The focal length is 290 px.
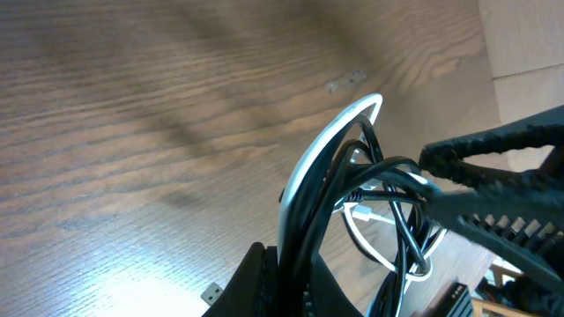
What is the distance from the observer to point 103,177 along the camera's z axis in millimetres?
229

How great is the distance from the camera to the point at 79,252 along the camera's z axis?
0.219 m

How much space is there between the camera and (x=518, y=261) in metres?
0.123

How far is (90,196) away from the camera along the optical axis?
22.4 cm

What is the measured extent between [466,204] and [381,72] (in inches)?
14.17

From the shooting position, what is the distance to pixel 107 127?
0.232 meters

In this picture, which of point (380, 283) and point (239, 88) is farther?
point (380, 283)

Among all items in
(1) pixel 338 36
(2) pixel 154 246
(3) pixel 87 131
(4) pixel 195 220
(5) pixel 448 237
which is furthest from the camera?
(5) pixel 448 237

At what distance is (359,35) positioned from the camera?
41.2 centimetres

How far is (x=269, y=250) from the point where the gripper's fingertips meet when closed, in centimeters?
1.0

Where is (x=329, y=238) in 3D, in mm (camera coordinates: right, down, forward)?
(58, 102, 368)

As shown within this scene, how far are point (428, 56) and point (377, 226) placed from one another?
0.327m

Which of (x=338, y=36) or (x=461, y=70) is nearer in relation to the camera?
(x=338, y=36)

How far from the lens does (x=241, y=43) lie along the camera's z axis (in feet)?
0.996

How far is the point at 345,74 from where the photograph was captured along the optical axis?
393 millimetres

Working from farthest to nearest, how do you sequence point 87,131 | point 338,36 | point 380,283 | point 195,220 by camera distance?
1. point 380,283
2. point 338,36
3. point 195,220
4. point 87,131

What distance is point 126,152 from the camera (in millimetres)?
239

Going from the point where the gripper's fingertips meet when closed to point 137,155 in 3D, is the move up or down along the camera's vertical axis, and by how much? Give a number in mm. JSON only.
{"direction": "up", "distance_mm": 37}

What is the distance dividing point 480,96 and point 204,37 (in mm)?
637

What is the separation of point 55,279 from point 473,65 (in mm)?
778

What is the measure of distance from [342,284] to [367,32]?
361mm

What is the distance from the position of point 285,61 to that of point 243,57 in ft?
0.177

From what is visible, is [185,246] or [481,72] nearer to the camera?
[185,246]

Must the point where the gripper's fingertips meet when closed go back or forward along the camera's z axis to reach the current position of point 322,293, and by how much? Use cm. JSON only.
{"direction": "back", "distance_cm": 3.2}

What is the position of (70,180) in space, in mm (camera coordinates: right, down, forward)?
(-164, 17, 217)

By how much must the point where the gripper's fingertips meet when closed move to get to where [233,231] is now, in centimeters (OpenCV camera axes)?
(-5.1, 4.0, 19.8)

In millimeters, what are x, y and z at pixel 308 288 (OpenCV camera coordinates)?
(6, 30, 67)
